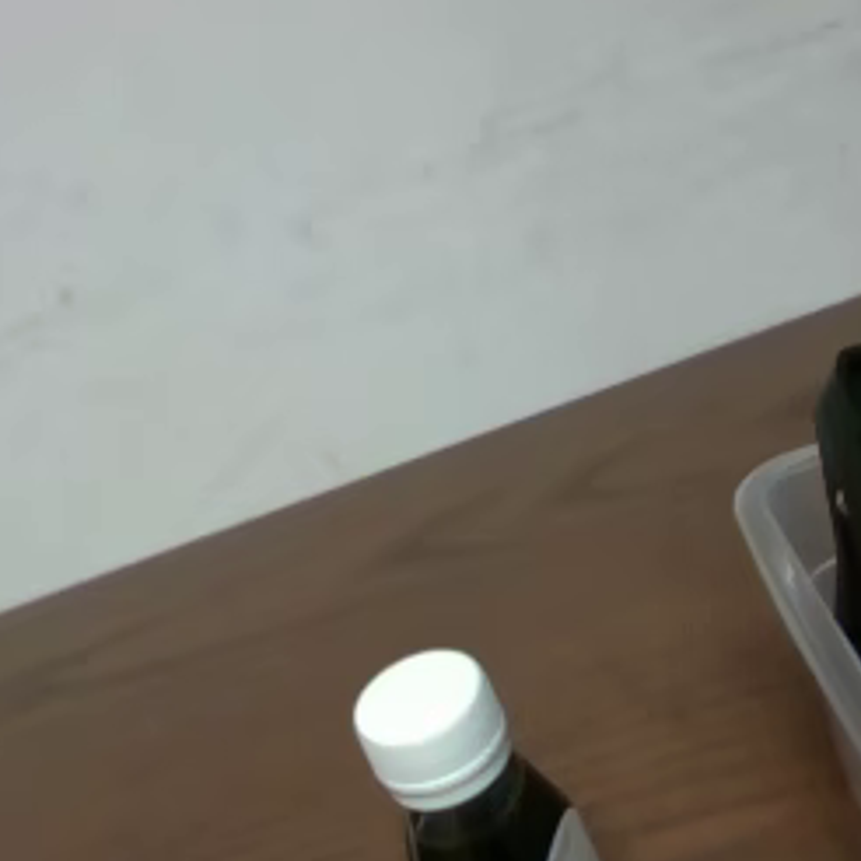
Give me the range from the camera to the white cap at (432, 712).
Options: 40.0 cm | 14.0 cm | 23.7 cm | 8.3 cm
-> 23.7 cm
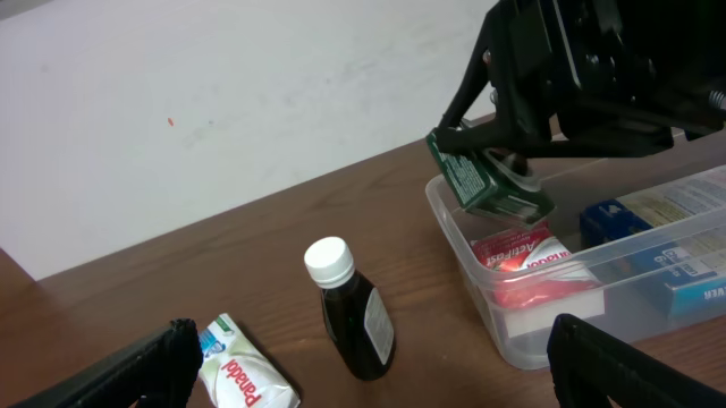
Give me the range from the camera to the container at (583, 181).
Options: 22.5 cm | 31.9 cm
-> 31.9 cm
